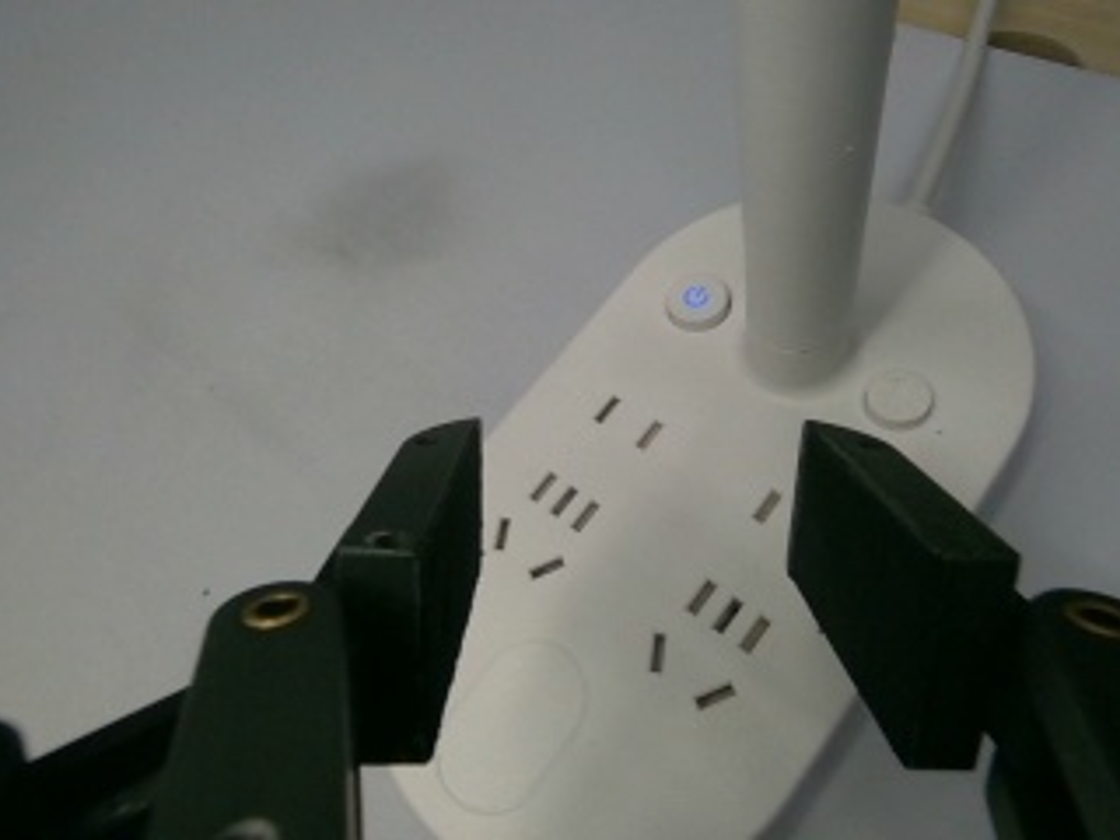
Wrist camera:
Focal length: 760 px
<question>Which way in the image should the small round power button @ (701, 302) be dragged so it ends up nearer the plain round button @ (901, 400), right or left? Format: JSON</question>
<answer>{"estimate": "right"}</answer>
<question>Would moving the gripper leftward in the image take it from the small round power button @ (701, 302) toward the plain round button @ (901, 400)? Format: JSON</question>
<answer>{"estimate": "no"}</answer>
